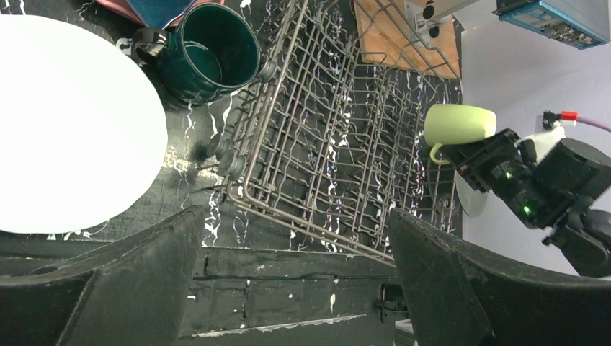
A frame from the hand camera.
> Pick the farther one: point (535, 83) or the white plate @ (65, 123).
point (535, 83)
> How far is point (228, 277) from where the picture was taken, in centimeters? Digits only.
39.8
> Compare the depth of point (473, 326) and point (269, 295). Which is farther?
point (269, 295)
> Not the pixel distance, the real one: how far is point (269, 295) from the white plate @ (65, 123), in centimeters? Digits only.
31.5
> Is point (365, 300) nearer the camera than point (212, 245), or is it the reverse?
point (212, 245)
> Looking at this photo, what's the depth of point (333, 135), in centimeters? Digits only.
53.9
